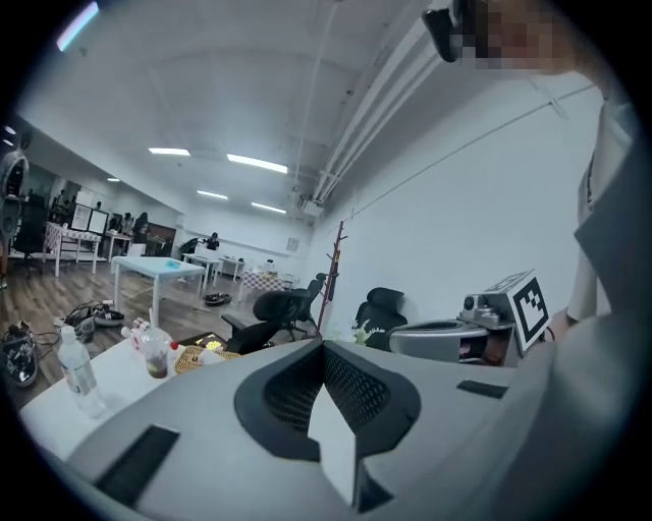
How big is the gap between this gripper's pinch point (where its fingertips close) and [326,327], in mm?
2481

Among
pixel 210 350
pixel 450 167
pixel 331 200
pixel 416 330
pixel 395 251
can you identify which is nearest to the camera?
pixel 416 330

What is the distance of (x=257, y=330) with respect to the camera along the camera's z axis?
1.672ft

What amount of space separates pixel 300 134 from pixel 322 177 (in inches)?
38.46

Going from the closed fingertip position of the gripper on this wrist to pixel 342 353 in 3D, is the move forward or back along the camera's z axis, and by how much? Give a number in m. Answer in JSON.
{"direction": "back", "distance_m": 0.024}

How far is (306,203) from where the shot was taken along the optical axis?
4127 millimetres

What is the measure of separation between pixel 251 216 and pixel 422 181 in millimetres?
5702

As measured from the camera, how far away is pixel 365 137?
149.0 cm

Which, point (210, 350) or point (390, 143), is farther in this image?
point (390, 143)

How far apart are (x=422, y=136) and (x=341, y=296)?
212.7 cm

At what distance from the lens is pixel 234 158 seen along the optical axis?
92.80 inches

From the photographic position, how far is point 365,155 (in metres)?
2.44

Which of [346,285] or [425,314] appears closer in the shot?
[425,314]

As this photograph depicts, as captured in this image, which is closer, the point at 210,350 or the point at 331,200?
the point at 210,350

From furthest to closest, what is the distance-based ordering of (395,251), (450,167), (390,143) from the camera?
(390,143)
(395,251)
(450,167)

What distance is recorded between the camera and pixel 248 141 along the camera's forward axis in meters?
2.65

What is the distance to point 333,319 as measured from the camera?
2.19 metres

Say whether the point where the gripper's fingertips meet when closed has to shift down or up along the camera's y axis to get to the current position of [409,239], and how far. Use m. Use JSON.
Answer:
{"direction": "up", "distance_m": 0.216}

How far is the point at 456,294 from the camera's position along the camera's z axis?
65.9cm

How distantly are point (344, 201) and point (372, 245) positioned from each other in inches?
66.56

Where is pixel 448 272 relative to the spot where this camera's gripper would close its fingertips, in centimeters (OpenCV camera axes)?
(71.4, 1.9, 63.1)

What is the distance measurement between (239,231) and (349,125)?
528.7 cm

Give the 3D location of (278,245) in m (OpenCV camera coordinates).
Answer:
(-1.667, -0.518, 5.487)

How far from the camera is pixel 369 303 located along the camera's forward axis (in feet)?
3.96

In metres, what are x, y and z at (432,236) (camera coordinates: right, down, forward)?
(0.740, -0.159, 0.911)

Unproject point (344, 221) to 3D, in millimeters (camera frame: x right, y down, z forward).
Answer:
(388, -716, 2771)

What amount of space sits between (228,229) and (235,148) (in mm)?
3207
